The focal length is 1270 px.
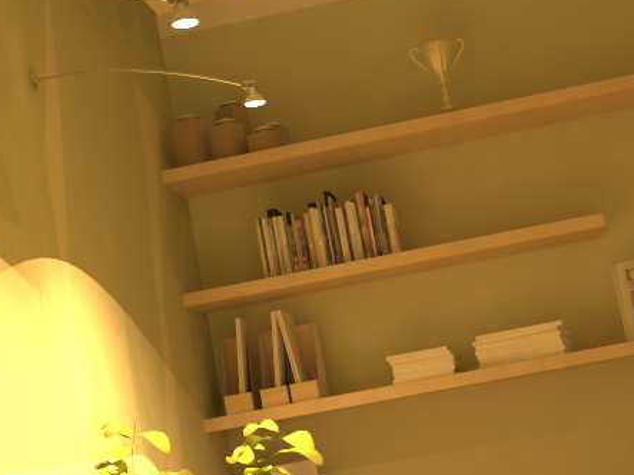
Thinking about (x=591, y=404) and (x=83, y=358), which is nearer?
(x=83, y=358)

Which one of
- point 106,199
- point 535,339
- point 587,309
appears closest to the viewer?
point 106,199

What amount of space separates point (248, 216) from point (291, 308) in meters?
0.35

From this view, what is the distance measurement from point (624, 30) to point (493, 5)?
44 cm

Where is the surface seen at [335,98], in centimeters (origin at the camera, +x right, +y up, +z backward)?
(6, 47, -433)

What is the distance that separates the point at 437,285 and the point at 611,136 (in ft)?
2.47

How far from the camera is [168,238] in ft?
13.1

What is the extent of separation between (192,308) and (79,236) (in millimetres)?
996

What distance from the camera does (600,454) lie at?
13.2ft

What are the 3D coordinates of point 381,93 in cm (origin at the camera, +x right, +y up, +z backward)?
(22, 48, -430)

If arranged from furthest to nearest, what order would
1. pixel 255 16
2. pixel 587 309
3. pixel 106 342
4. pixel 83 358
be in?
1. pixel 255 16
2. pixel 587 309
3. pixel 106 342
4. pixel 83 358

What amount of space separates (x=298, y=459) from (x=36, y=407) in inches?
67.1

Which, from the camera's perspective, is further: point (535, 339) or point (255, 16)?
point (255, 16)

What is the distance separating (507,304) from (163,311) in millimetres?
1145

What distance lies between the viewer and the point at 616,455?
159 inches

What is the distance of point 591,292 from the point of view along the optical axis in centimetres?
411

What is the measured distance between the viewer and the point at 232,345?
166 inches

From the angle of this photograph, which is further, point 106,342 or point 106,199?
point 106,199

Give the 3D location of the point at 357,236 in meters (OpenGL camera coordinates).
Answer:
(0.13, 0.00, -4.02)

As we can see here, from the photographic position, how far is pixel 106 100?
362 cm

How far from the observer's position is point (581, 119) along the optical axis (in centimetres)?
419

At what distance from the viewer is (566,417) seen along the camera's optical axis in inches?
160

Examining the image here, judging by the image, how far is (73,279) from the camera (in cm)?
301
